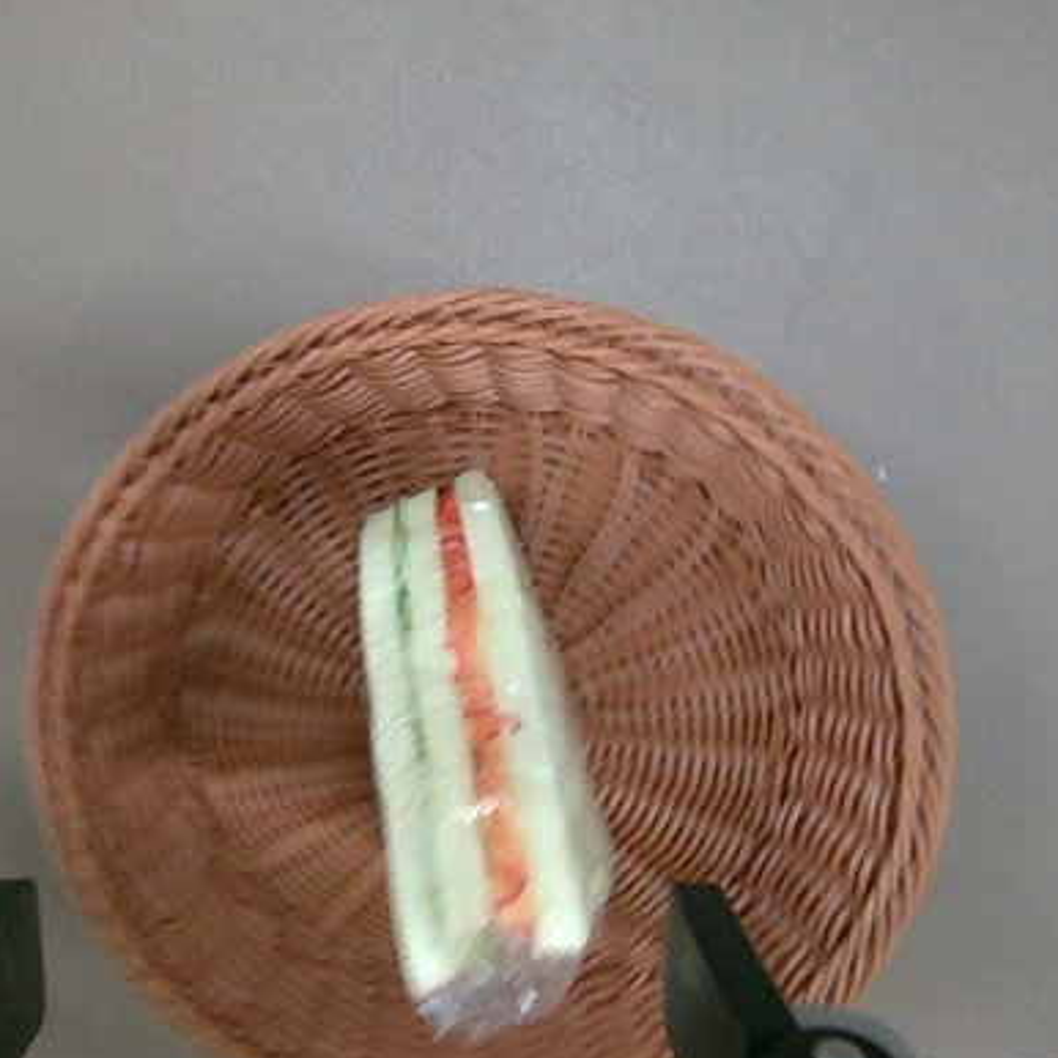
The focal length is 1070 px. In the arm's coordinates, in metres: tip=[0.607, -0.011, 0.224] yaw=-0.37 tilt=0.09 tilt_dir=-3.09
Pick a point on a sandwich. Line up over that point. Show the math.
Sandwich: at (475, 746)
Going straight down, the gripper lands at: (437, 636)
Error right in the image ≈ 0.012 m
Error up in the image ≈ -0.025 m
Image right, in the arm's axes = (cos(yaw), sin(yaw)) = (cos(-0.37), sin(-0.37)) = (0.932, -0.362)
Image up, in the arm's axes = (-sin(yaw), cos(yaw)) = (0.362, 0.932)
Move = error right × image right + error up × image up = 0.012 × (0.932, -0.362) + (-0.025) × (0.362, 0.932) = (0.002, -0.028) m
Target = tip + move = (0.607, -0.011) + (0.002, -0.028) = (0.609, -0.039) m
Distance to move = √(0.002² + (-0.028)²) = 0.028 m
Lined up already (within 0.02 m)? 0.028 ≥ 0.02, so no
